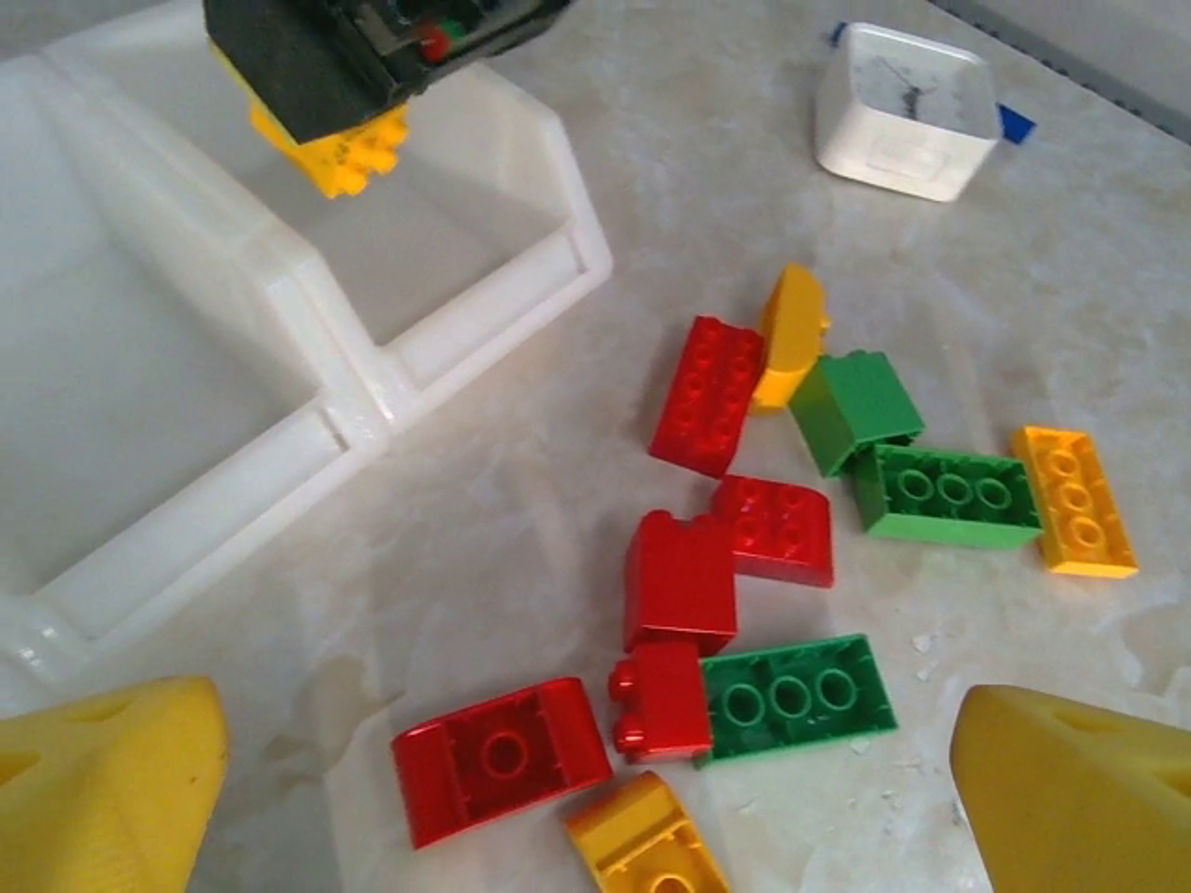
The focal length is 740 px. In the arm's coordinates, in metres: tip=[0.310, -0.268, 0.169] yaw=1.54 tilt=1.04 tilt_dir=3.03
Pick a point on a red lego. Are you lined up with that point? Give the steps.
Red lego: at (477, 763)
Going straight down, the gripper lands at: (514, 836)
Gap right in the image ≈ -0.013 m
Gap up in the image ≈ 0.018 m
Image right, in the arm's axes = (cos(yaw), sin(yaw)) = (cos(1.54), sin(1.54)) = (0.031, 1.000)
Image up, in the arm's axes = (-sin(yaw), cos(yaw)) = (-1.000, 0.031)
Move = gap right · image right + gap up · image up = -0.013 · (0.031, 1.000) + 0.018 · (-1.000, 0.031) = (-0.018, -0.012) m
Goal = tip + move = (0.310, -0.268) + (-0.018, -0.012) = (0.292, -0.280) m
Length of the move = √((-0.018)² + (-0.012)²) = 0.022 m
Lined up (within 0.02 m)? 0.022 ≥ 0.02, so no
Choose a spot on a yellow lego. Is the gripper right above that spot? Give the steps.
Yellow lego: at (1085, 540)
Going straight down, the gripper lands at: (514, 836)
Gap right in the image ≈ 0.224 m
Gap up in the image ≈ 0.111 m
Image right, in the arm's axes = (cos(yaw), sin(yaw)) = (cos(1.54), sin(1.54)) = (0.031, 1.000)
Image up, in the arm's axes = (-sin(yaw), cos(yaw)) = (-1.000, 0.031)
Move = gap right · image right + gap up · image up = 0.224 · (0.031, 1.000) + 0.111 · (-1.000, 0.031) = (-0.104, 0.227) m
Goal = tip + move = (0.310, -0.268) + (-0.104, 0.227) = (0.206, -0.041) m
Length of the move = √((-0.104)² + 0.227²) = 0.250 m
Lined up (within 0.02 m)? 0.250 ≥ 0.02, so no
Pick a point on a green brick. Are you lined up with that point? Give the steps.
Green brick: at (816, 693)
Going straight down, the gripper lands at: (514, 836)
Gap right in the image ≈ 0.093 m
Gap up in the image ≈ 0.042 m
Image right, in the arm's axes = (cos(yaw), sin(yaw)) = (cos(1.54), sin(1.54)) = (0.031, 1.000)
Image up, in the arm's axes = (-sin(yaw), cos(yaw)) = (-1.000, 0.031)
Move = gap right · image right + gap up · image up = 0.093 · (0.031, 1.000) + 0.042 · (-1.000, 0.031) = (-0.039, 0.094) m
Goal = tip + move = (0.310, -0.268) + (-0.039, 0.094) = (0.271, -0.174) m
Length of the move = √((-0.039)² + 0.094²) = 0.102 m
Lined up (within 0.02 m)? 0.102 ≥ 0.02, so no
